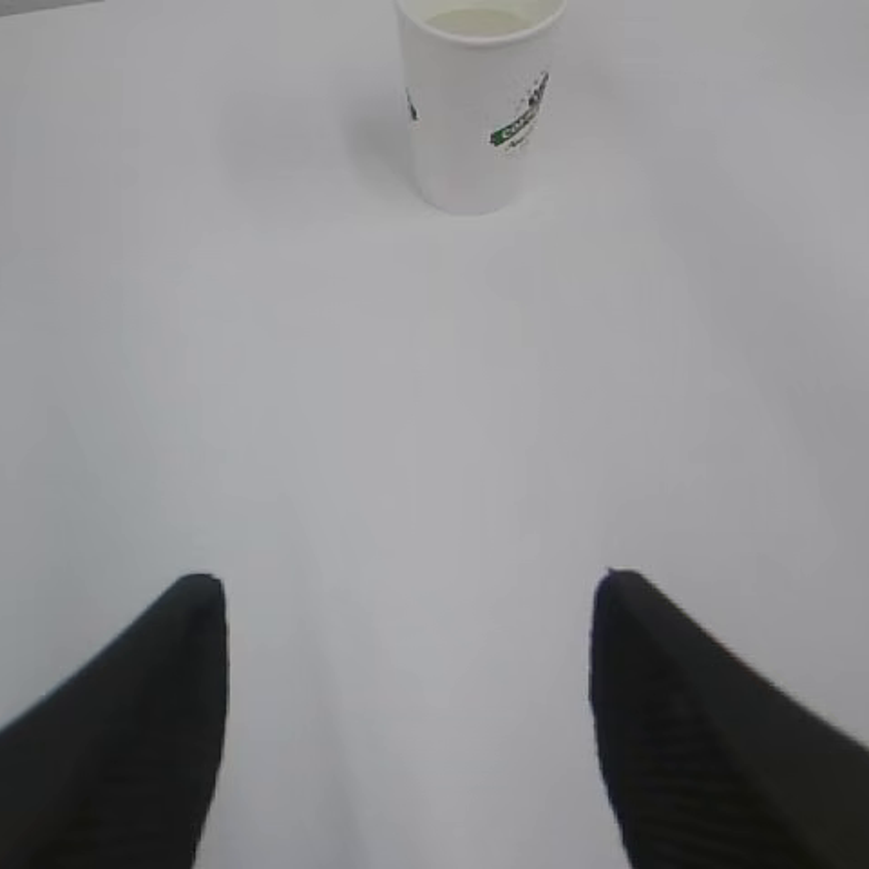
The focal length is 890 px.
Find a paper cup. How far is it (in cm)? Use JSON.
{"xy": [478, 55], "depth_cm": 38.2}
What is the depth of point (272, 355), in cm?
43.3
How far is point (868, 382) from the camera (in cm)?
41.2
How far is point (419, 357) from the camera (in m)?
0.430
